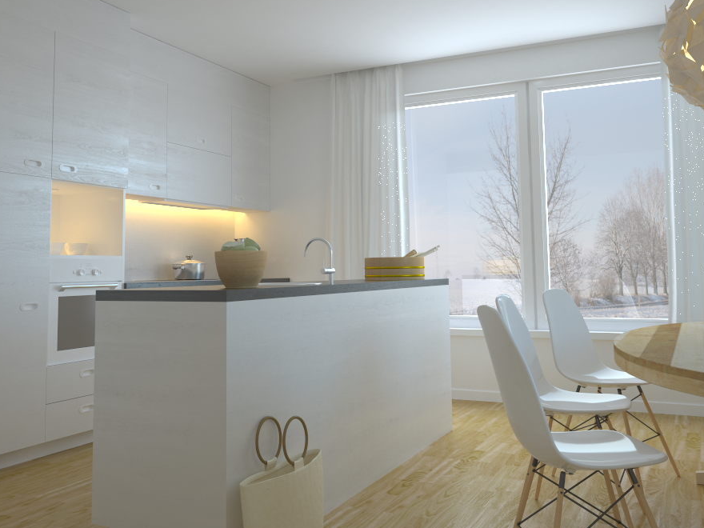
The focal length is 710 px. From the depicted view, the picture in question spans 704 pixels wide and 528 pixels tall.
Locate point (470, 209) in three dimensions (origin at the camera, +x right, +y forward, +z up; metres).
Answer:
(0.95, 5.67, 0.44)

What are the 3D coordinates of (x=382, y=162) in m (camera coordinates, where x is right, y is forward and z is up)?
(0.25, 5.81, 0.84)

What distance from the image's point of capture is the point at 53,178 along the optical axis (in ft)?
13.0

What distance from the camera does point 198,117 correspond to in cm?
545

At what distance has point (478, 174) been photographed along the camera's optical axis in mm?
5639

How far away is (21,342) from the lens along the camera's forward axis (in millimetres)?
3793

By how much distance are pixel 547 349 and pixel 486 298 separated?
0.61 m

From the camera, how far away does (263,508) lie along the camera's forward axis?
239 centimetres

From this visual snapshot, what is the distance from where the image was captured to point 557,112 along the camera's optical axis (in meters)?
5.37

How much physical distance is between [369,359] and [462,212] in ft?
8.32

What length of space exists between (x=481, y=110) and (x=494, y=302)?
1.53 meters

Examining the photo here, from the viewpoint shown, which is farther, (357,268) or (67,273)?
(357,268)

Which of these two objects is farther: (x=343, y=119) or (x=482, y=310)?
(x=343, y=119)

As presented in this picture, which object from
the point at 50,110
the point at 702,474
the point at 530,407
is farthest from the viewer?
the point at 50,110

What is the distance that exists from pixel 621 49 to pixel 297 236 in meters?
3.03

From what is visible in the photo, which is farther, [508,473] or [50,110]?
[50,110]

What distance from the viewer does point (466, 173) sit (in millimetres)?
5680

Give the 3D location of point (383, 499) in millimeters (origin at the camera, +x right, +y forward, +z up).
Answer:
(139, 3228, -1037)

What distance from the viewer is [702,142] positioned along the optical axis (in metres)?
4.78

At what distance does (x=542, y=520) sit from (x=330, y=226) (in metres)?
3.49

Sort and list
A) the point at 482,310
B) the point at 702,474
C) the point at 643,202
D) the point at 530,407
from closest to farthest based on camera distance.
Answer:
the point at 530,407 < the point at 482,310 < the point at 702,474 < the point at 643,202

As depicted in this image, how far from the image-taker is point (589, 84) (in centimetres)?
525

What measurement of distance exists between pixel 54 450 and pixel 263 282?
87.8 inches
